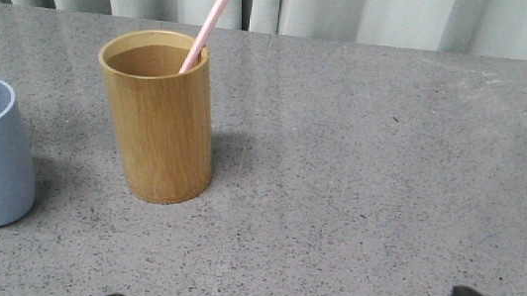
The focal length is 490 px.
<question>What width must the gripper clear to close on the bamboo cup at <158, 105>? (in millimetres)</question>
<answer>75</answer>
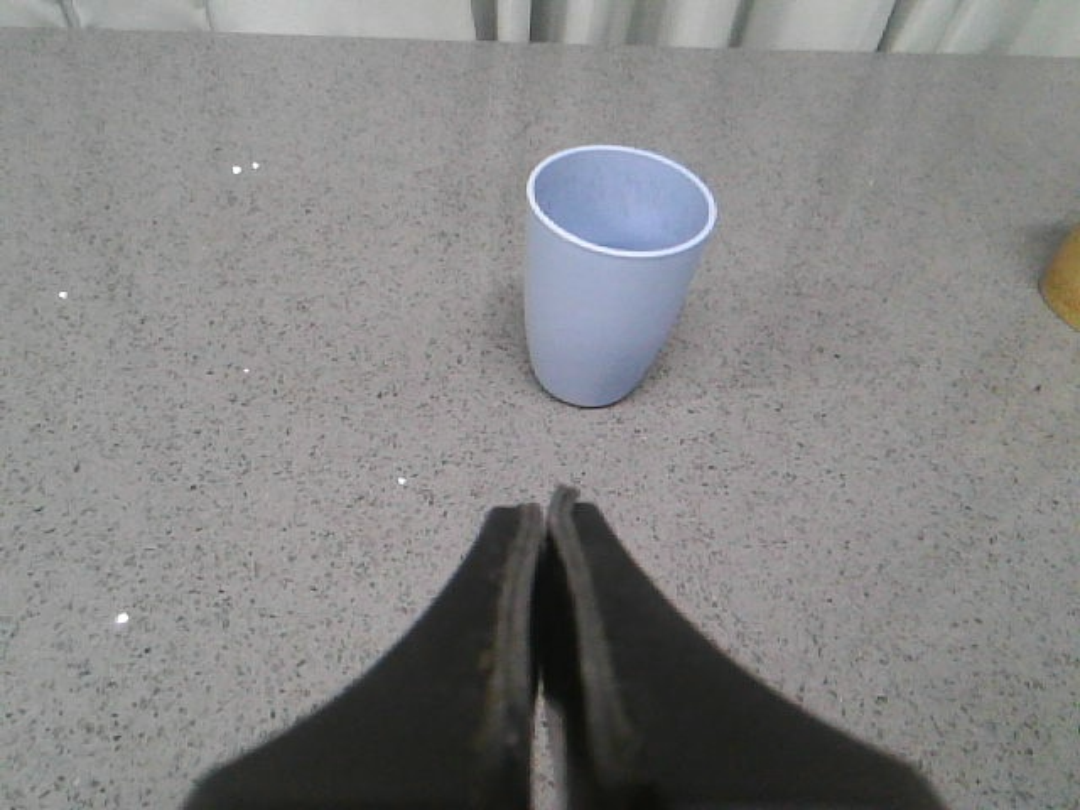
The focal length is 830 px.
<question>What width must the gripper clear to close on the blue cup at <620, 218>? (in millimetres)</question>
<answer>68</answer>
